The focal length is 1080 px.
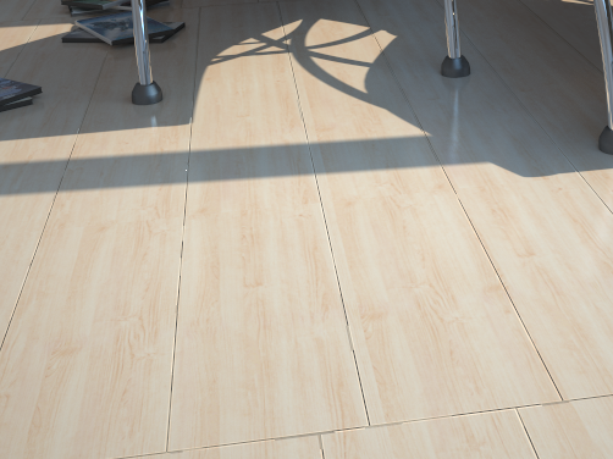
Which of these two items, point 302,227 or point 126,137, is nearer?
point 302,227

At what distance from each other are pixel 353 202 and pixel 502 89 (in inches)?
28.0

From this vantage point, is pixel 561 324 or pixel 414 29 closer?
pixel 561 324

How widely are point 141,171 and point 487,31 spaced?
124cm

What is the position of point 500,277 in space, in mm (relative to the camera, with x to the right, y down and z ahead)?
(304, 76, 1694)

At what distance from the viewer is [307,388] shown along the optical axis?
1.46 metres

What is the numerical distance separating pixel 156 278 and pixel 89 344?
0.21 metres

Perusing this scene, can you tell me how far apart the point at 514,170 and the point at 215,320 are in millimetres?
735

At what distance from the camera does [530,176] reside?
2049mm

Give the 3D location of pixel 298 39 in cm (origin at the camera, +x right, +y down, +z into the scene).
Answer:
(-2, -54, 307)

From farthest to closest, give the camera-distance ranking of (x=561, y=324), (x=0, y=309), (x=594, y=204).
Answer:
(x=594, y=204)
(x=0, y=309)
(x=561, y=324)

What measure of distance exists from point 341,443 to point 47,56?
6.68 feet

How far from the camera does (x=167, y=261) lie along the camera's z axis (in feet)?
6.04

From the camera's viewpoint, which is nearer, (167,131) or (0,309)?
(0,309)

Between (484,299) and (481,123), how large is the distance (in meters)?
0.78

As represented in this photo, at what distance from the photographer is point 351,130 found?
236 cm

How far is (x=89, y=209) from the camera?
2068mm

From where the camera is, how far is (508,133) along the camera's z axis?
7.44ft

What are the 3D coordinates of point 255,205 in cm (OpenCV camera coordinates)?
(-9, -4, 202)

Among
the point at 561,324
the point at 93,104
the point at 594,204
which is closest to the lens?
the point at 561,324

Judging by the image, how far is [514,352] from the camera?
1.50 m

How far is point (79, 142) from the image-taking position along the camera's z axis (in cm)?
241

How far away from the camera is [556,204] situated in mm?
1925
